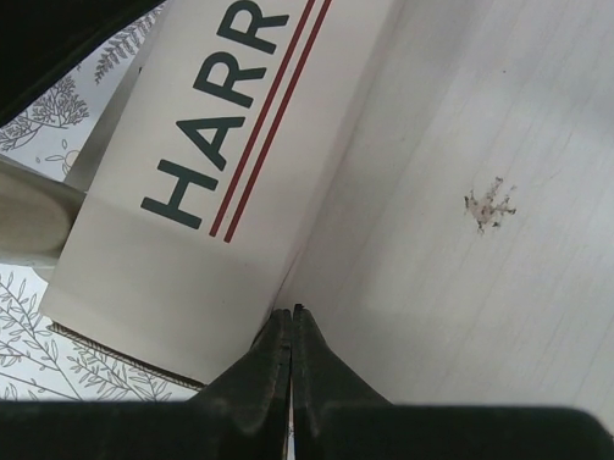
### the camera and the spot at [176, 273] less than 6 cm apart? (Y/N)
N.

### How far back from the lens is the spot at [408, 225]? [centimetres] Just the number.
15.5

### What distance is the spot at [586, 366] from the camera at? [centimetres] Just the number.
14.7

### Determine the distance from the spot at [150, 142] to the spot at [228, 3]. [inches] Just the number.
1.7

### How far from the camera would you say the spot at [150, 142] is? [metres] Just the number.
0.123

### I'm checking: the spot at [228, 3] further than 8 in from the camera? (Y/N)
N.

